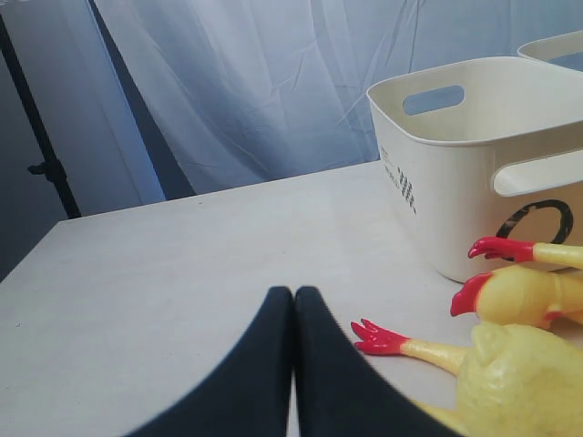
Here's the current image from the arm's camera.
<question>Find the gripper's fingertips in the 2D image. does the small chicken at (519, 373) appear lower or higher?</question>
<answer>lower</answer>
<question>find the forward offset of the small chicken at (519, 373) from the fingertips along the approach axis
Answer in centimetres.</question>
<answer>9.0</answer>
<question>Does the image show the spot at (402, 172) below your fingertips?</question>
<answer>no</answer>
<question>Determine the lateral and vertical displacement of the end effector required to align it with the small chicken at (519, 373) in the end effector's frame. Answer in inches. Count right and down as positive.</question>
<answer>[4.7, 3.9]</answer>
